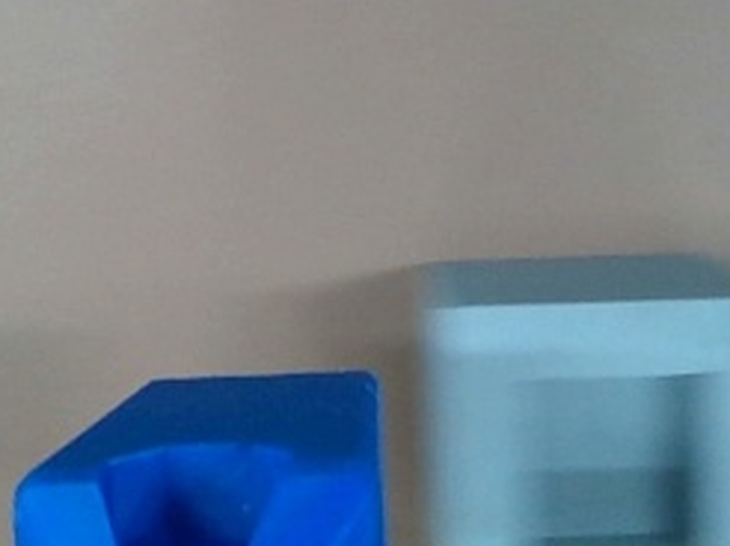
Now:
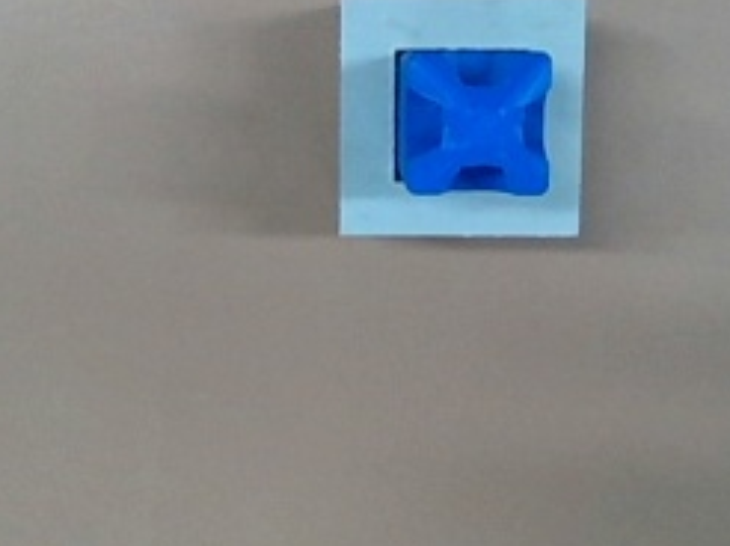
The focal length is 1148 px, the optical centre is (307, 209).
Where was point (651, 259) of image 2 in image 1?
out of view
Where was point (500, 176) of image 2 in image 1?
[672, 538]
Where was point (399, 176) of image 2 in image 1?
[533, 538]
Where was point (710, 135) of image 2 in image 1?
out of view
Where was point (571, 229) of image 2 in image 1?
out of view
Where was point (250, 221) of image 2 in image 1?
hidden
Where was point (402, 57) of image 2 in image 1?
[534, 384]
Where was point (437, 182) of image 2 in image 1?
out of view
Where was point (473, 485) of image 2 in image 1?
out of view
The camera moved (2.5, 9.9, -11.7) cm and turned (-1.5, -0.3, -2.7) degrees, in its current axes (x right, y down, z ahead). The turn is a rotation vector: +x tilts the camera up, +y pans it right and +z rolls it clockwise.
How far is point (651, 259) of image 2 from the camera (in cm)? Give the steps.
In image 1: out of view, so can't triangulate
Estimated depth ≈ 51.2 cm
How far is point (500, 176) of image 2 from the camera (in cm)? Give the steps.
In image 1: (672, 538)
Lens distortion: small
Corrected for the turn = (672, 538) rotated by (1.5, 0.3, 2.7) degrees = (661, 523)
Shift in y = 523 − 176 = 347 px
Pixels from centre = 523 − 209 = 314 px
Depth = (focal length × move down − pixels from centre × move ahead) ÷ shift = (1148 × 9.9 − 314 × (-11.7)) ÷ 347 = (11365.2 − (-3673.8)) ÷ 347 = 15039 ÷ 347 = 43.3 cm
